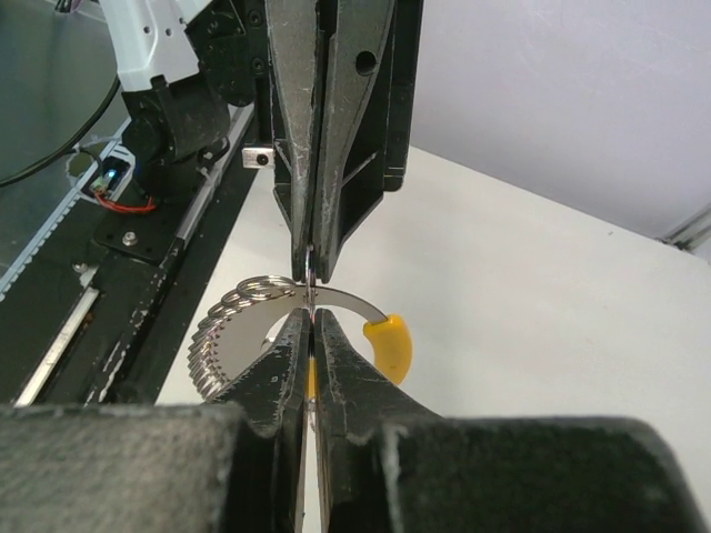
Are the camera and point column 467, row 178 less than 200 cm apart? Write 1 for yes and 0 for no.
1
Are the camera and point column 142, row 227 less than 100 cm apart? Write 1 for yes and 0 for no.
1
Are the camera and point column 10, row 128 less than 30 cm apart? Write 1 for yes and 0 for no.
0
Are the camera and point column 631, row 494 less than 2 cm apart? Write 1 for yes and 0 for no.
0
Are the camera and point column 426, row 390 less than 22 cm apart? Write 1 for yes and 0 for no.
0
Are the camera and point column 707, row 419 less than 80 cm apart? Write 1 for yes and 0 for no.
1
